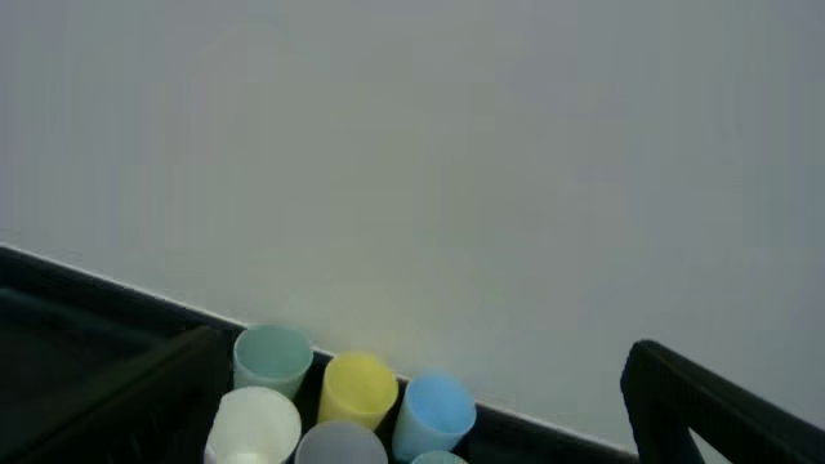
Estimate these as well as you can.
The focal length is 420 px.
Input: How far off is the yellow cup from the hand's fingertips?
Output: 34.5 cm from the fingertips.
